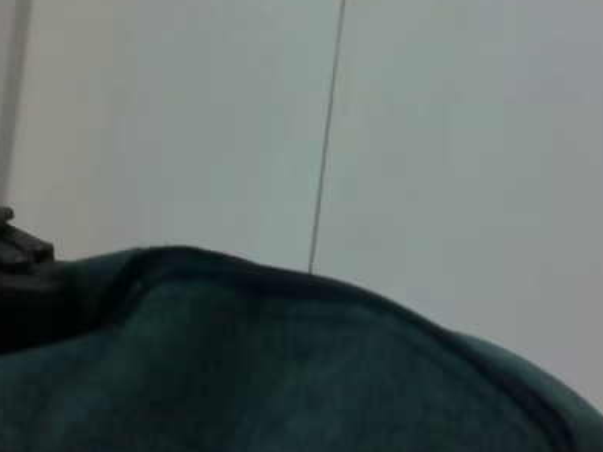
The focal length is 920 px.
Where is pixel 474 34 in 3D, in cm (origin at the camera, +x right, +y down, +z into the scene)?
(10.7, -11.9, 56.6)

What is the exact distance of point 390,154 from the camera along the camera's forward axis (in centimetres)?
62.3

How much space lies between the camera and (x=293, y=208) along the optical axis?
704 mm

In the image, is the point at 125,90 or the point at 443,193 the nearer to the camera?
the point at 443,193

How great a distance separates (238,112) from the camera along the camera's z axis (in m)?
0.76

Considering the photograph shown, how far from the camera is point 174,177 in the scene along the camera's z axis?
0.84 metres

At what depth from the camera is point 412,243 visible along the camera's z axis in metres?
0.61

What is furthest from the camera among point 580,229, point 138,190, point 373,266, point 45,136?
point 45,136

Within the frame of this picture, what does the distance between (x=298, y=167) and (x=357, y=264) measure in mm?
99

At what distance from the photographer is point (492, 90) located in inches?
21.88

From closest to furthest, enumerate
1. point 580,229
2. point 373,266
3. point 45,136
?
point 580,229, point 373,266, point 45,136

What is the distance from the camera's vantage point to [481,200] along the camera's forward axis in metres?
0.56

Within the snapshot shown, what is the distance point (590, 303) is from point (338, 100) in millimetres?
245

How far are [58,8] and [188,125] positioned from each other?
37.0cm

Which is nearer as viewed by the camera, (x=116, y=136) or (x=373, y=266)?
(x=373, y=266)

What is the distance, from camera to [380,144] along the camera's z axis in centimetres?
63.0

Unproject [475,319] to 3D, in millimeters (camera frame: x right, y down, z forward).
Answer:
(106, 57, 565)

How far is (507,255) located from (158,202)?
41.2 centimetres

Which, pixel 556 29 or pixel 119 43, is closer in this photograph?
pixel 556 29

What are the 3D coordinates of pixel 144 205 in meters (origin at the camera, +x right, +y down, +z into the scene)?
(-0.151, -0.020, 0.889)

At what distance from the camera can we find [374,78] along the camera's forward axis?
63.6cm

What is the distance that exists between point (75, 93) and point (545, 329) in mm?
678

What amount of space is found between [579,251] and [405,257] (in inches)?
5.15
